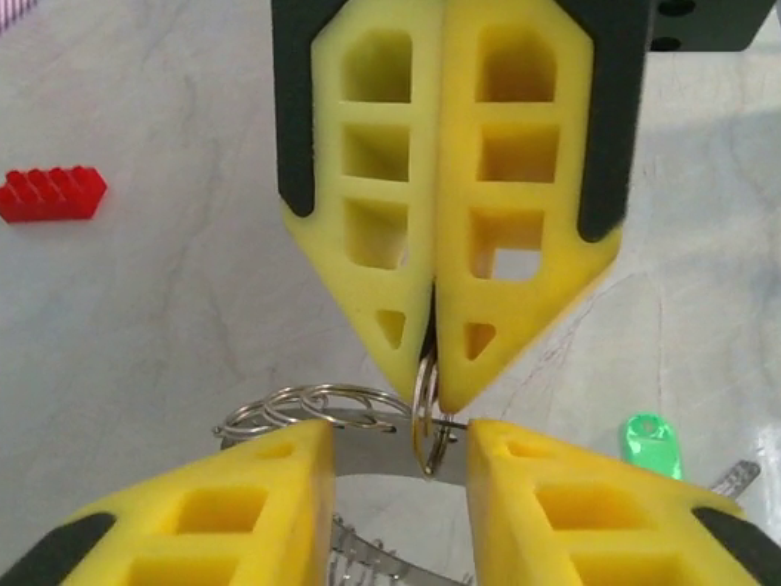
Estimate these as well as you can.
<question>With only the camera's flash lighting them and equally reflective surfaces, which should I tell someone will look brighter, the small red toy block near (x=37, y=194) or the green key near (x=648, y=438)?
1. the small red toy block
2. the green key</question>
<answer>2</answer>
<question>Which way, right or left in the camera view, would the green key near (x=648, y=438) need to slide to close the horizontal gap with the small red toy block near (x=37, y=194)?
1. right
2. left</question>
<answer>2</answer>
<question>To keep clear of the small red toy block near (x=37, y=194), which way should the gripper head, right or left, from the camera's view?
1. left
2. right</question>
<answer>2</answer>
<question>Would the green key near (x=648, y=438) be on the right or left hand side of a person looking over the camera's shoulder?
1. right
2. left</question>
<answer>1</answer>
<question>Were the two exactly the same model, which would appear bigger in this gripper's view, the green key near (x=648, y=438) or the small red toy block near (x=37, y=194)?
1. the small red toy block
2. the green key</question>
<answer>2</answer>
